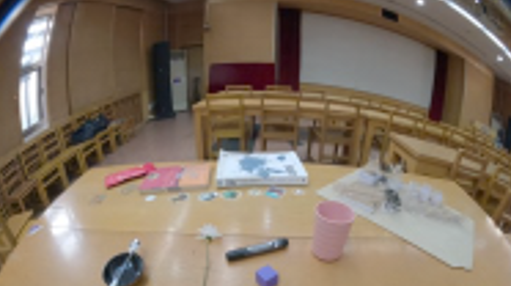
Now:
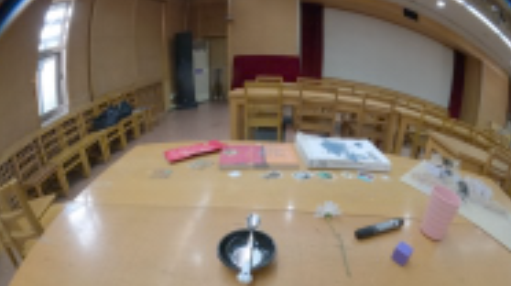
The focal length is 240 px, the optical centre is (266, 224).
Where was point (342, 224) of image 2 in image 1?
[219, 245]
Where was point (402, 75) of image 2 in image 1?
[380, 78]
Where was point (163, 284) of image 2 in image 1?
out of view
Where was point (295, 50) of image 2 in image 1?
[271, 57]
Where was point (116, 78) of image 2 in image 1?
[94, 91]
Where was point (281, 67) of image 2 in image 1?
[256, 75]
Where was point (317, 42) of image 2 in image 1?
[294, 48]
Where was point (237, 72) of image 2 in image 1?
[212, 81]
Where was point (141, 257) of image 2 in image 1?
[64, 272]
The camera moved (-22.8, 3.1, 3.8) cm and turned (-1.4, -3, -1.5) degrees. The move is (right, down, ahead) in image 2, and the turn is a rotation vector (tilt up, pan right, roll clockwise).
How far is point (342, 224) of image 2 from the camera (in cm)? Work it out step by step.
Match in image 1: (219, 245)
Lens distortion: small
Corrected for the turn = (219, 245) rotated by (1.4, 3, 1.5) degrees = (232, 238)
Parallax in x = 232 - 342 = -110 px
Pixels from centre = 232 - 266 = -34 px
Depth = (focal length * move right - pixels from centre * move ahead) / parallax = (240 * (-22.8) - (-34) * 3.8) / (-110) = (-5472 - (-129.2)) / (-110) = -5342.8 / (-110) = 48.6 cm
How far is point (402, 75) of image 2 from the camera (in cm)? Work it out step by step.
Match in image 1: (380, 78)
Lens distortion: too large to triangulate
Estimated depth ≈ 499.4 cm
